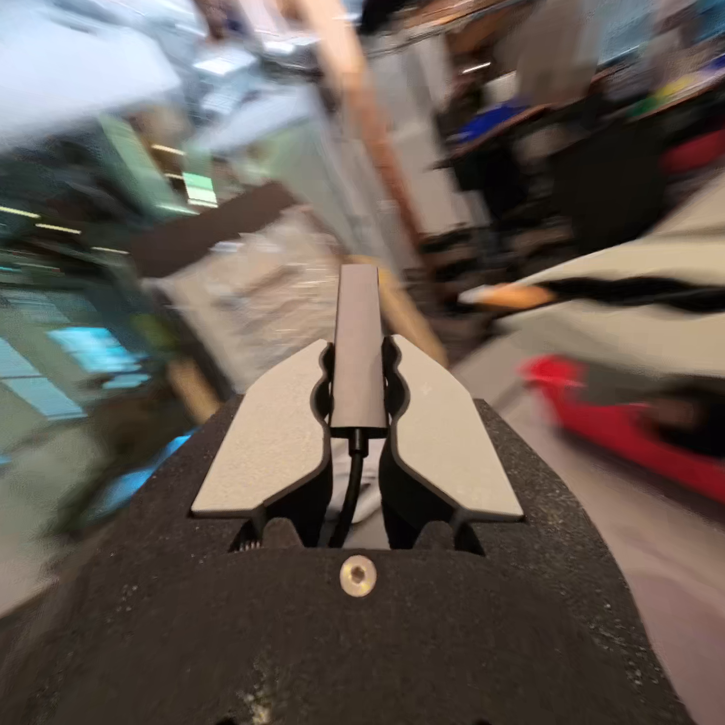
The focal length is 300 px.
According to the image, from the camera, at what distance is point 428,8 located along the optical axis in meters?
3.83

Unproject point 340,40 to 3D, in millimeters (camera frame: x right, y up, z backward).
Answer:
(-171, 2532, -2389)

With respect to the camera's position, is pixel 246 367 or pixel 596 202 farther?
pixel 596 202

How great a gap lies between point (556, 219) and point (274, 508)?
401.5 centimetres

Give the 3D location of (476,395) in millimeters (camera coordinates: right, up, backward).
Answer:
(224, -64, -597)

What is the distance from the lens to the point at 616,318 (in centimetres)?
10.9

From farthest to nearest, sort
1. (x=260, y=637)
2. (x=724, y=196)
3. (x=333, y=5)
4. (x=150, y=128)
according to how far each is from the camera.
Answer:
(x=150, y=128) > (x=333, y=5) > (x=724, y=196) > (x=260, y=637)

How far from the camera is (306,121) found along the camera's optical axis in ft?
11.97

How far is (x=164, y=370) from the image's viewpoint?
478.1cm

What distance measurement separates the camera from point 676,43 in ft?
11.89

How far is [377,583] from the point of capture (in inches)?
1.92

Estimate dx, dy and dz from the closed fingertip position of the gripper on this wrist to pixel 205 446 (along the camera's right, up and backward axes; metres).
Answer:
(-0.038, -0.029, 0.068)

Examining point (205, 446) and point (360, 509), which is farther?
point (360, 509)

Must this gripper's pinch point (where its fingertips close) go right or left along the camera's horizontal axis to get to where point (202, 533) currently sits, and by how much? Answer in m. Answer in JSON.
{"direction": "left", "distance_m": 0.029}

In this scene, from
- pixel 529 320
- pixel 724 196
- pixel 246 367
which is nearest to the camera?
pixel 529 320

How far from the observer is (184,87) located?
2.43 m

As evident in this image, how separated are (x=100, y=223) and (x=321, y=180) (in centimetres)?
283.6

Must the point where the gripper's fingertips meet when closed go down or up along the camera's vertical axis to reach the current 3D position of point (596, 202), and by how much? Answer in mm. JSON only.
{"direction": "up", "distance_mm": 604}

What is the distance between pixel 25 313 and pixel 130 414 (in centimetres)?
180.5

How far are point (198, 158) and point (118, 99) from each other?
4.780 feet

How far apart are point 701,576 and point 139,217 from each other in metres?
5.38

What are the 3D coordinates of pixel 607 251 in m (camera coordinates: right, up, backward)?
(0.104, 0.047, -0.129)

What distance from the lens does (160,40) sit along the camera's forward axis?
2163 mm

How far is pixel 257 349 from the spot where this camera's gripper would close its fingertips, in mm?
319

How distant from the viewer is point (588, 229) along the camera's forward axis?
117.2 cm

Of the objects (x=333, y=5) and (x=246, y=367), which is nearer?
(x=246, y=367)
